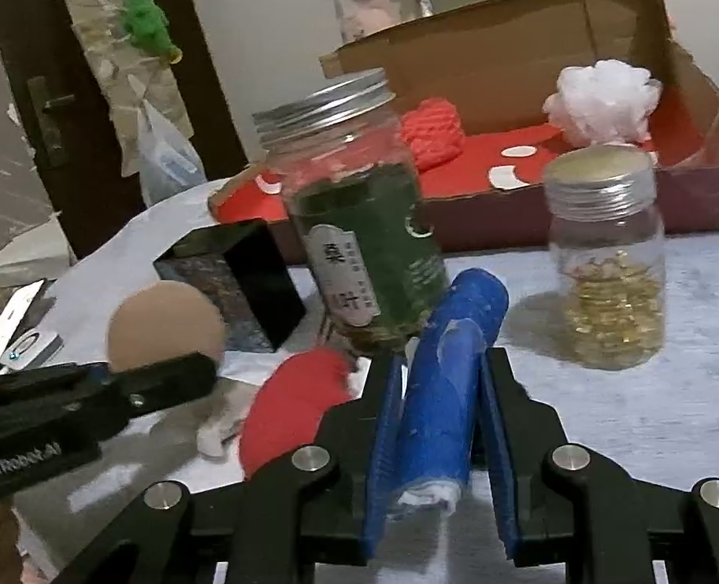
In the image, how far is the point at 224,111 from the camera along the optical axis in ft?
5.510

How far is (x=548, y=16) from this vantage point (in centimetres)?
38.5

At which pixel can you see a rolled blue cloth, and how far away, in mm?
(448, 368), 114 mm

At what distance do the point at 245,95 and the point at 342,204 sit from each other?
1669 millimetres

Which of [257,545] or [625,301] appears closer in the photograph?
[257,545]

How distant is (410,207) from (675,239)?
0.486ft

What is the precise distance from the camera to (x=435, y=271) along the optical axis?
201mm

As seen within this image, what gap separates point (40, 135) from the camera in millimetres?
1056

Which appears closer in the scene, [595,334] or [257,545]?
[257,545]

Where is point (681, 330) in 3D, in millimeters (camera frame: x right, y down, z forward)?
(128, 19, 165)

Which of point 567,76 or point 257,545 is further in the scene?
point 567,76

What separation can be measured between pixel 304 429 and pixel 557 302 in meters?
0.129

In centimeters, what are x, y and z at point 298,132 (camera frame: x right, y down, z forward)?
(-2.2, -5.5, 16.4)

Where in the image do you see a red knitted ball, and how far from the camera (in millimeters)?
(432, 132), 421 millimeters

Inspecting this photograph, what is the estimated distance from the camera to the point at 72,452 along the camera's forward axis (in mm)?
126

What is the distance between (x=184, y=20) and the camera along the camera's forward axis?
4.821 ft

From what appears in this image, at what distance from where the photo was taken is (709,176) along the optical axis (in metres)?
0.185

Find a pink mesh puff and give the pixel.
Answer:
(602,101)

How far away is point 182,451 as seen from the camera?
218 mm

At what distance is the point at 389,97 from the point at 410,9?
1.289 metres
